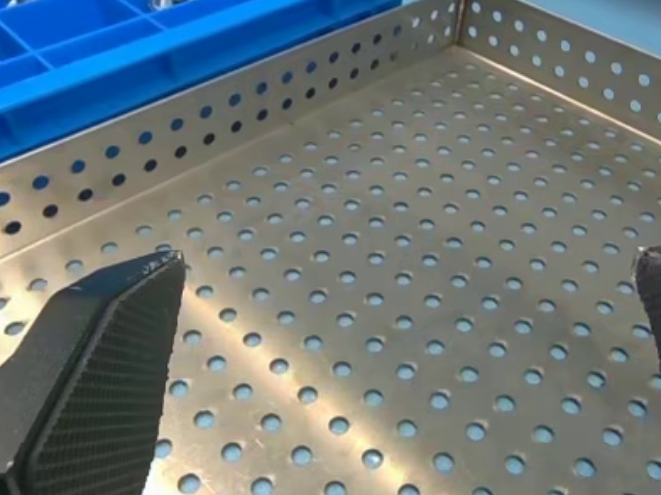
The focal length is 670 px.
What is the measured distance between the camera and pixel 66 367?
6.8 cm

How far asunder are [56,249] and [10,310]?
35 millimetres

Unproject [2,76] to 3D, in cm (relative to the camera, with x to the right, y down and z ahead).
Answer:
(-15.9, -8.3, 31.7)

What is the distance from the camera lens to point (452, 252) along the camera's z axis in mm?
291

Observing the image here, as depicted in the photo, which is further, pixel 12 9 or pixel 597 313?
pixel 12 9

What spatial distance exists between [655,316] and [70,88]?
247 mm

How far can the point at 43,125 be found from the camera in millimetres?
275

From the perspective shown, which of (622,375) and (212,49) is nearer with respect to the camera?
(622,375)

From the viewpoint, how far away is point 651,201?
31.7cm

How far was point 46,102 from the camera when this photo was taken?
0.269 meters

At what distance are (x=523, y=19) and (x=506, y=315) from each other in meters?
0.201

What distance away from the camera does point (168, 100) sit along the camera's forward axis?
299 millimetres

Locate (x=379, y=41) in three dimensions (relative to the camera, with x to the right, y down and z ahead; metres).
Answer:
(0.028, -0.118, 0.375)

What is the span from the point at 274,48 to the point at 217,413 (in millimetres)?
194

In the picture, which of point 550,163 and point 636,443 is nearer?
point 636,443

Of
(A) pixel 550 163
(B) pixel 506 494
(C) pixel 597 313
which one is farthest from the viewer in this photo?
(A) pixel 550 163

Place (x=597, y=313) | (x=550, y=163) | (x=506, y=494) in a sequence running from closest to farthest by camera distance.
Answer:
(x=506, y=494) → (x=597, y=313) → (x=550, y=163)

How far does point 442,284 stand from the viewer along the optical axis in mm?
278

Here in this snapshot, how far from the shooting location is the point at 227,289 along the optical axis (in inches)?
10.74

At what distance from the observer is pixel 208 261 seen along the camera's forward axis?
28.5 cm

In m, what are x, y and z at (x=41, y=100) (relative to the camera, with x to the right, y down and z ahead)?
(-0.117, -0.060, 0.267)

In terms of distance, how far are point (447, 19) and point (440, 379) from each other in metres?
0.251

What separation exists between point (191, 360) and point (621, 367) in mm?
158
